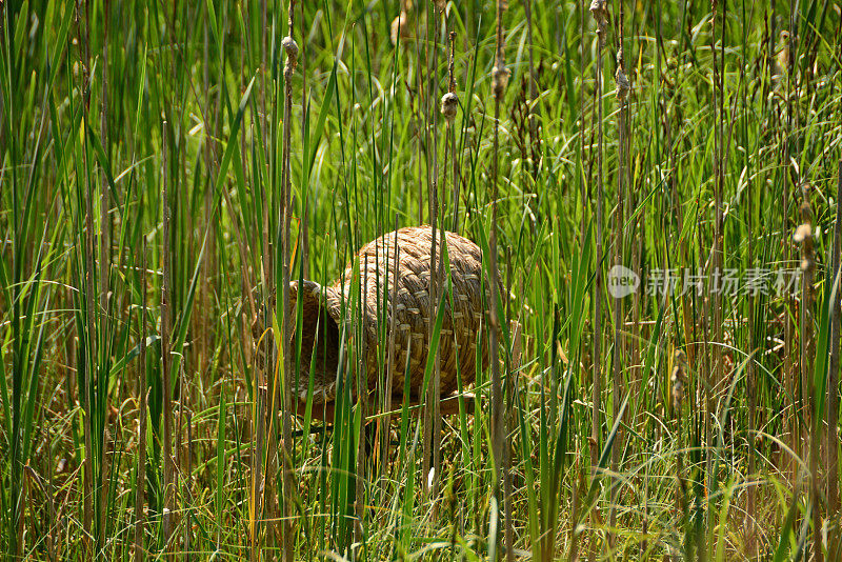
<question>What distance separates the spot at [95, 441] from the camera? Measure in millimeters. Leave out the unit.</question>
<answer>2793</answer>
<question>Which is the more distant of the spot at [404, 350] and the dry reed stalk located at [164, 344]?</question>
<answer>spot at [404, 350]</answer>
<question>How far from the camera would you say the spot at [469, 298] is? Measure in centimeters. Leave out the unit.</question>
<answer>319.7</answer>
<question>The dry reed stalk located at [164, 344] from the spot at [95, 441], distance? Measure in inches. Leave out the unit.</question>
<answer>12.5</answer>
